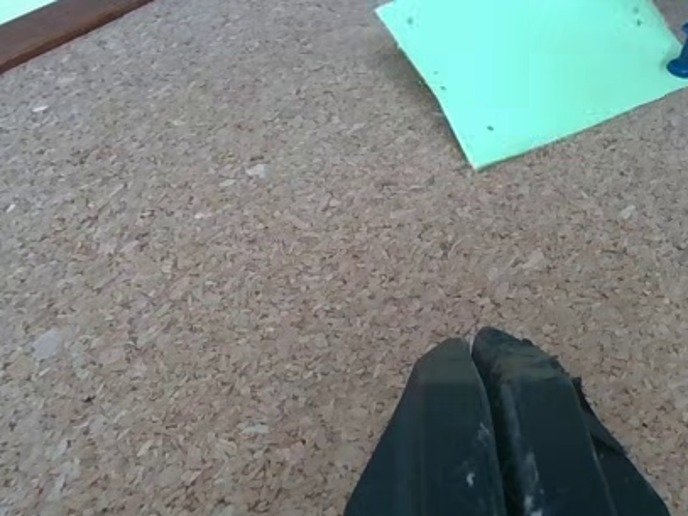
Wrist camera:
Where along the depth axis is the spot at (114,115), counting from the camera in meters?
0.162 meters

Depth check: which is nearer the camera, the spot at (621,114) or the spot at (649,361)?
the spot at (649,361)

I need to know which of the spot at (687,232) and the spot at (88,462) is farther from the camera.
the spot at (687,232)

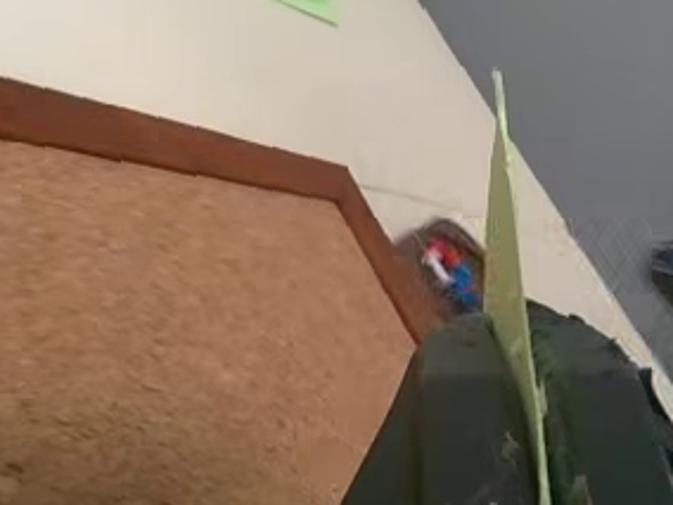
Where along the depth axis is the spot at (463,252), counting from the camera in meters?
0.389 meters

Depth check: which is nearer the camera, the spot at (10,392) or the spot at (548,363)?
the spot at (548,363)

